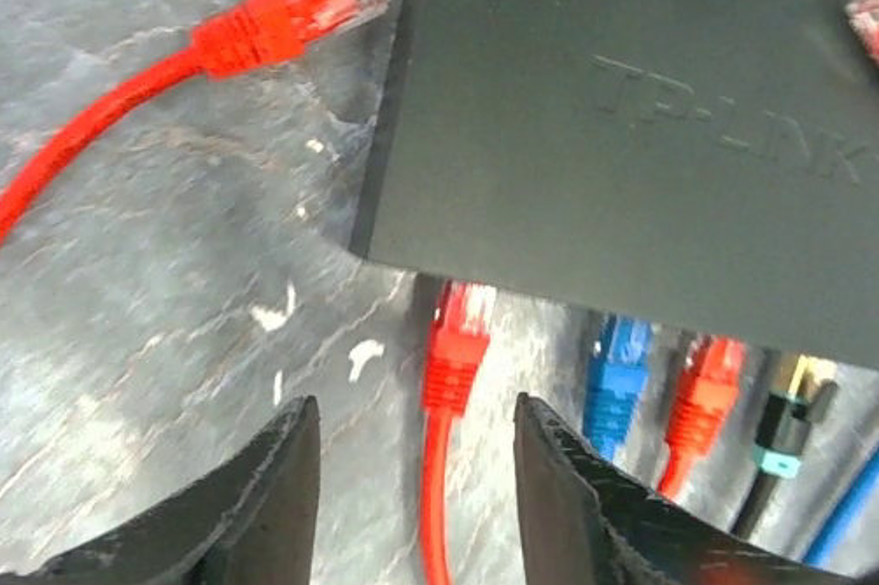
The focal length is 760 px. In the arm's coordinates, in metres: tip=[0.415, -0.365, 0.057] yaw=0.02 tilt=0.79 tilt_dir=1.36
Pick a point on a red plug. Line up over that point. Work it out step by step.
Red plug: at (456, 337)
Where the gripper would land: (379, 376)
Gap right in the image: about 0.015 m
Gap up in the image: about 0.012 m
Image right, in the arm's axes = (cos(yaw), sin(yaw)) = (cos(0.02), sin(0.02)) = (1.000, 0.020)
Image up, in the arm's axes = (-sin(yaw), cos(yaw)) = (-0.020, 1.000)
Move = gap right * image right + gap up * image up = 0.015 * (1.000, 0.020) + 0.012 * (-0.020, 1.000) = (0.015, 0.012) m
Goal = tip + move = (0.415, -0.365) + (0.015, 0.012) = (0.430, -0.353) m
Length of the move = sqrt(0.015^2 + 0.012^2) = 0.019 m
Lined up before the move (within 0.02 m)? 0.019 < 0.02, so yes
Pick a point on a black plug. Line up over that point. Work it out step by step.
Black plug: at (795, 415)
Where the gripper would land: (379, 376)
Gap right in the image: about 0.113 m
Gap up in the image: about -0.013 m
Image right, in the arm's axes = (cos(yaw), sin(yaw)) = (cos(0.02), sin(0.02)) = (1.000, 0.020)
Image up, in the arm's axes = (-sin(yaw), cos(yaw)) = (-0.020, 1.000)
Move = gap right * image right + gap up * image up = 0.113 * (1.000, 0.020) + (-0.013) * (-0.020, 1.000) = (0.113, -0.011) m
Goal = tip + move = (0.415, -0.365) + (0.113, -0.011) = (0.528, -0.376) m
Length of the move = sqrt(0.113^2 + (-0.011)^2) = 0.114 m
Lined up before the move (within 0.02 m)? 0.114 >= 0.02, so no
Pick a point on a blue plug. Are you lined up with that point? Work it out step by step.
Blue plug: at (620, 375)
Where the gripper would land: (379, 376)
Gap right in the image: about 0.059 m
Gap up in the image: about 0.000 m
Image right, in the arm's axes = (cos(yaw), sin(yaw)) = (cos(0.02), sin(0.02)) = (1.000, 0.020)
Image up, in the arm's axes = (-sin(yaw), cos(yaw)) = (-0.020, 1.000)
Move = gap right * image right + gap up * image up = 0.059 * (1.000, 0.020) + 0.000 * (-0.020, 1.000) = (0.059, 0.001) m
Goal = tip + move = (0.415, -0.365) + (0.059, 0.001) = (0.474, -0.364) m
Length of the move = sqrt(0.059^2 + 0.001^2) = 0.059 m
Lined up (within 0.02 m)? 0.059 >= 0.02, so no
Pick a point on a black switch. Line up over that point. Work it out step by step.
Black switch: at (655, 146)
Where the gripper would land: (379, 376)
Gap right in the image: about 0.059 m
Gap up in the image: about 0.056 m
Image right, in the arm's axes = (cos(yaw), sin(yaw)) = (cos(0.02), sin(0.02)) = (1.000, 0.020)
Image up, in the arm's axes = (-sin(yaw), cos(yaw)) = (-0.020, 1.000)
Move = gap right * image right + gap up * image up = 0.059 * (1.000, 0.020) + 0.056 * (-0.020, 1.000) = (0.058, 0.057) m
Goal = tip + move = (0.415, -0.365) + (0.058, 0.057) = (0.473, -0.308) m
Length of the move = sqrt(0.058^2 + 0.057^2) = 0.081 m
Lined up before the move (within 0.02 m)? 0.081 >= 0.02, so no
